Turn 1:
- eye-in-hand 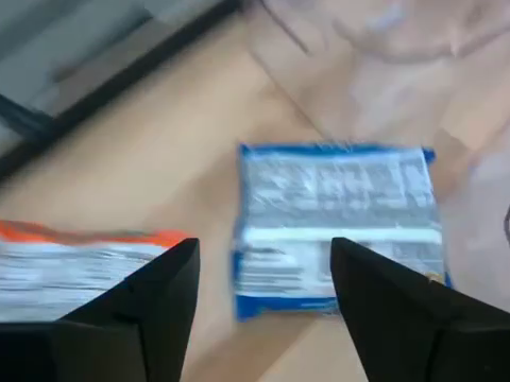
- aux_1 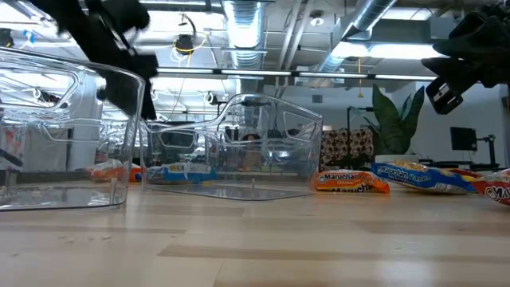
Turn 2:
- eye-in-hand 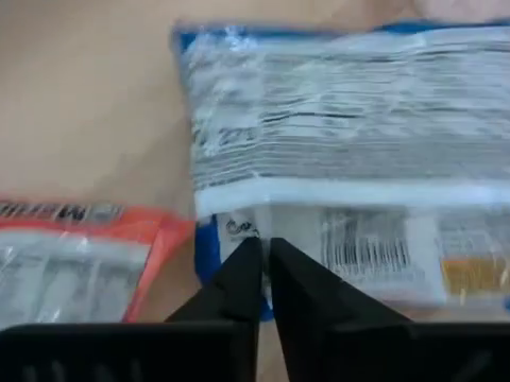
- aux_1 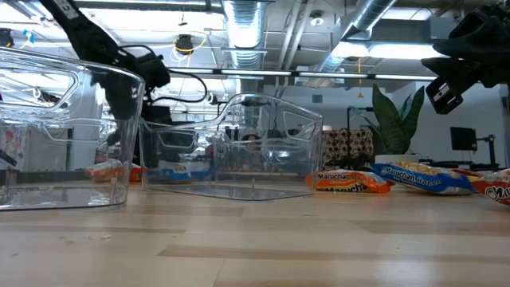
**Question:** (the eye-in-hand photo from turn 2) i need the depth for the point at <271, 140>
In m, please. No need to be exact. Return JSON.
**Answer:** {"value_m": 0.13}

